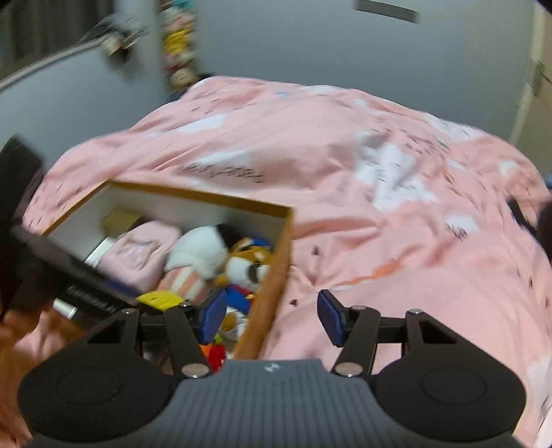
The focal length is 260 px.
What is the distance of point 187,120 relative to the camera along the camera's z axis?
64.7cm

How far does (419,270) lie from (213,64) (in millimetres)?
2124

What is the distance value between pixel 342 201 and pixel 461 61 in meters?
1.692

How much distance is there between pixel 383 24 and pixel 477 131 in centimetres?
106.2

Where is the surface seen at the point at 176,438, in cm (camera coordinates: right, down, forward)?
(-1.7, 3.7, 3.2)

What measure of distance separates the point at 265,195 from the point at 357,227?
169mm

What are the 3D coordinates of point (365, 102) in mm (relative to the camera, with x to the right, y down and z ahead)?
(290, -395, 750)

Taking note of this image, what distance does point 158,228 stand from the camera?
13.60 inches

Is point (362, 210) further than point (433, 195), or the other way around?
point (433, 195)

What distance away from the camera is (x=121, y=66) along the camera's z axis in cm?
130.4

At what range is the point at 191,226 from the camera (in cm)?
35.1

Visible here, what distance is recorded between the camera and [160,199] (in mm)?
338

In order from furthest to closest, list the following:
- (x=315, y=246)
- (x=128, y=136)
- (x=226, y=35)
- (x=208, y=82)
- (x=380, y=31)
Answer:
(x=226, y=35) > (x=380, y=31) > (x=208, y=82) > (x=128, y=136) > (x=315, y=246)

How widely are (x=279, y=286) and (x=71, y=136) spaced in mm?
1591

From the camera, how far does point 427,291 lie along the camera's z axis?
19.1 centimetres

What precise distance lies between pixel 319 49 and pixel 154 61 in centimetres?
123.9

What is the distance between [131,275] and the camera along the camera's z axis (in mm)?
273

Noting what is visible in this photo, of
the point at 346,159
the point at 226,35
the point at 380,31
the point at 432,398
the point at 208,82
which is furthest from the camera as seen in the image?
the point at 226,35

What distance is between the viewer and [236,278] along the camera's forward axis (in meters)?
0.277

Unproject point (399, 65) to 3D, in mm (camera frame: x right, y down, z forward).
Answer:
(823, -1064, 1366)

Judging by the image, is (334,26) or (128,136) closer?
(128,136)

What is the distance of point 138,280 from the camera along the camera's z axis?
0.272 metres

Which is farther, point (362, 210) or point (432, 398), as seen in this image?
point (362, 210)
